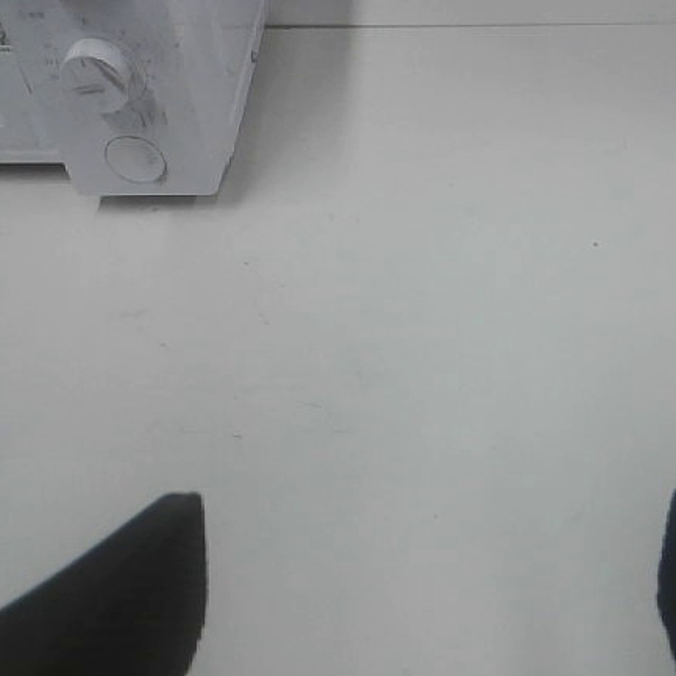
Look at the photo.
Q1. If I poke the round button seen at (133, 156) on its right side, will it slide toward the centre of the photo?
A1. no

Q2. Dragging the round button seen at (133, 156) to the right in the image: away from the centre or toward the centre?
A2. toward the centre

